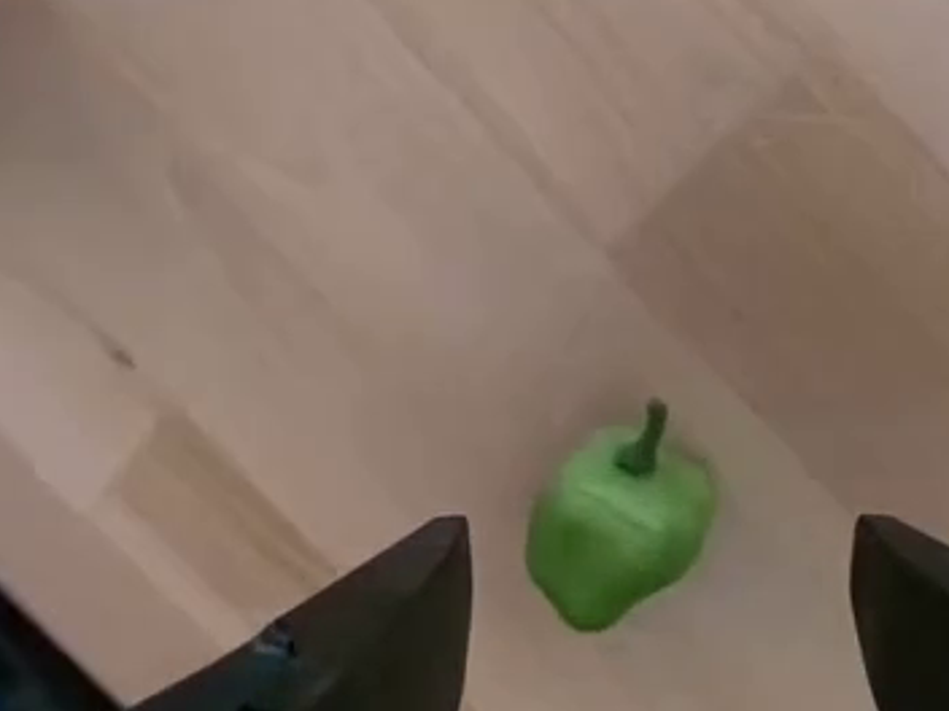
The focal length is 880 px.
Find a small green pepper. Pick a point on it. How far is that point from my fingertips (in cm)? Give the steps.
Where the fingertips would meet: pixel (680, 553), depth ≈ 10.9 cm
Small green pepper: pixel (621, 518), depth ≈ 14.3 cm
Ahead = object depth − fingertip depth = 14.3 − 10.9 = 3.4 cm
Right of the fingertips ≈ -0.6 cm
Down from the fingertips ≈ 0.0 cm
Distance = √(ahead² + right² + down²) = √(3.4² + (-0.6)² + 0.0²) = 3.5 cm
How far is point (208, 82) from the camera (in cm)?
17.5
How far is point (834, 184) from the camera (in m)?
0.140
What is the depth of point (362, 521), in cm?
19.6
